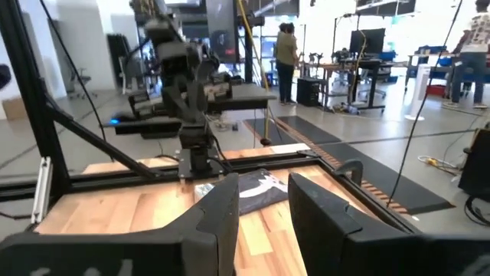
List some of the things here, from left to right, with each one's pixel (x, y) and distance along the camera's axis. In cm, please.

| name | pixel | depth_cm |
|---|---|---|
| black metal frame | [42, 111] | 55.6 |
| desk | [267, 245] | 46.0 |
| black computer tower | [308, 89] | 466.8 |
| black floor mat | [314, 133] | 341.4 |
| office chair | [365, 77] | 430.1 |
| black computer monitor | [374, 37] | 388.2 |
| desk | [374, 65] | 397.1 |
| black floor mat | [416, 199] | 194.1 |

